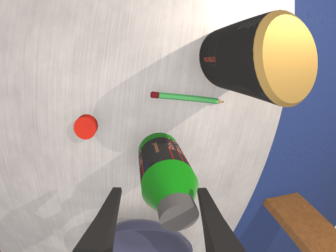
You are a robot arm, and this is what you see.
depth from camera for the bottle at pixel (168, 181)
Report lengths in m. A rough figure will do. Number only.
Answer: 0.14
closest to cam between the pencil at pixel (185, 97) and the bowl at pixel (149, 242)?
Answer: pencil
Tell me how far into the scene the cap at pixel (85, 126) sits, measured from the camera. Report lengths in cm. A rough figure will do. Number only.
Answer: 19
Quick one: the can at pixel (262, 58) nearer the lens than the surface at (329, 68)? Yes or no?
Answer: Yes
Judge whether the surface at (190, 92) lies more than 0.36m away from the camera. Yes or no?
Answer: No
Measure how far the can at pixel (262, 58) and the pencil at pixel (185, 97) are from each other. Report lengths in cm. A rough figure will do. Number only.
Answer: 11
